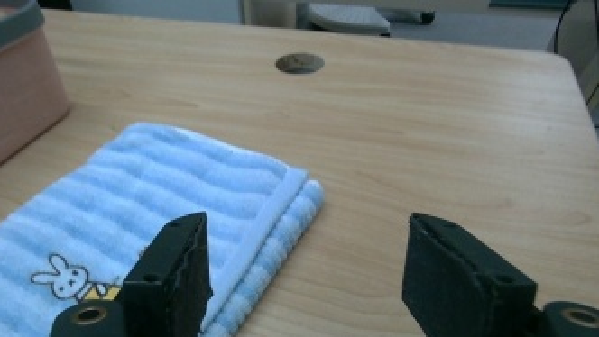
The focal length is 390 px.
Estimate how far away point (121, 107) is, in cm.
35.0
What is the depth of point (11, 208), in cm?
26.3
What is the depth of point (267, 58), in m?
0.40
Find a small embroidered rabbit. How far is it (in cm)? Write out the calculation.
Position in the image: (67, 282)
Opposite edges: (67, 298), (84, 267)
Span in pixels = √((84 - 67)² + (298 - 267)²) = 35 px
True span ≈ 1.8 cm
Depth = focal length × true span / span in pixels = 390 × 1.8 / 35 = 20.1 cm
